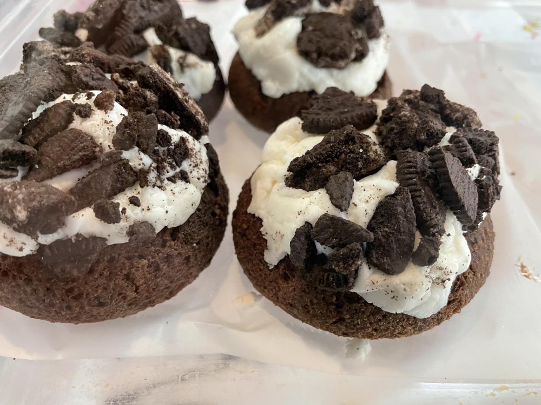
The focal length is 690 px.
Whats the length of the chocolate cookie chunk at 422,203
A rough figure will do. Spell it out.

three centimetres

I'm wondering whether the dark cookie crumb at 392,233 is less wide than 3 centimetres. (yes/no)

yes

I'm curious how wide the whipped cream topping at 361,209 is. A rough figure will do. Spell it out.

seven centimetres

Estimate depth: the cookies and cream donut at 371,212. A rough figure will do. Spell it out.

twenty centimetres

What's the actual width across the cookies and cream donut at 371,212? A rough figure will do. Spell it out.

eight centimetres

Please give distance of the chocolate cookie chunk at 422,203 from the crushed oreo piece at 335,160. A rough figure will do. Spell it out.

three centimetres

